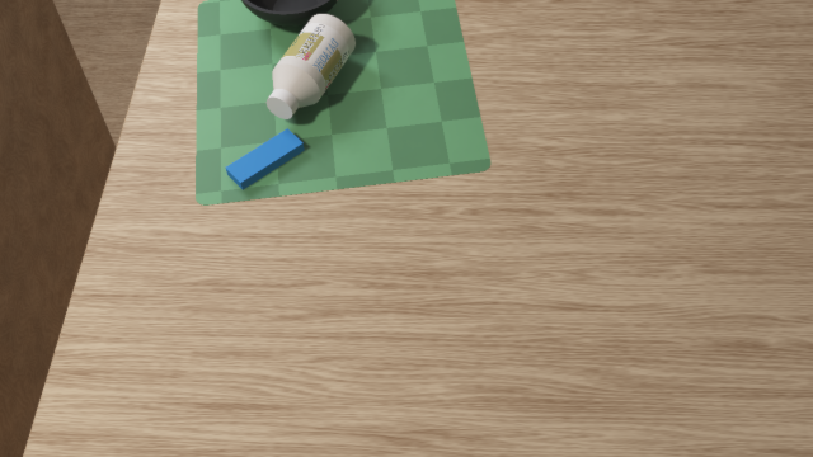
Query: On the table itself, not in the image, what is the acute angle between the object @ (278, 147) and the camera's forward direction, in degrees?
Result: Approx. 53 deg
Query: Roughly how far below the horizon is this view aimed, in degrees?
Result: Approx. 53 deg
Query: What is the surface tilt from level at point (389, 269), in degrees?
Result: Approx. 0 deg
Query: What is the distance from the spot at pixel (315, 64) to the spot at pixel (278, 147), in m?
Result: Approx. 0.095 meters
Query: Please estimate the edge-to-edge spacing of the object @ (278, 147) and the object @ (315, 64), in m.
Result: Approx. 0.010 meters
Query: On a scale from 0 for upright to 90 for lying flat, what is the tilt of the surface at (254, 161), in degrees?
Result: Approx. 90 deg
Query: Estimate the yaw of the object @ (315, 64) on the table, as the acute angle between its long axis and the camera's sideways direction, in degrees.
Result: Approx. 65 deg
